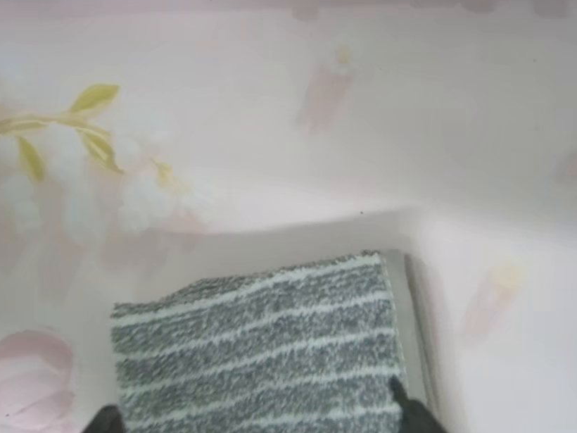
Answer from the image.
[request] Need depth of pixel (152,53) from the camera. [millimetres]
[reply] 219
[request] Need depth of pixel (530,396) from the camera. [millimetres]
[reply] 186
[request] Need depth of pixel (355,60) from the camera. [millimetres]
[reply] 198
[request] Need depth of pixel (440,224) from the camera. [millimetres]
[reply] 192
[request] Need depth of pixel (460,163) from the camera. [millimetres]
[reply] 189
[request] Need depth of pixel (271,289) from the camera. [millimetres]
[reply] 196
